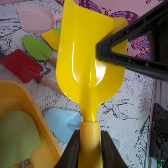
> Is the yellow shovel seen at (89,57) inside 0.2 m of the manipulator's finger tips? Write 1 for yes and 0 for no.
1
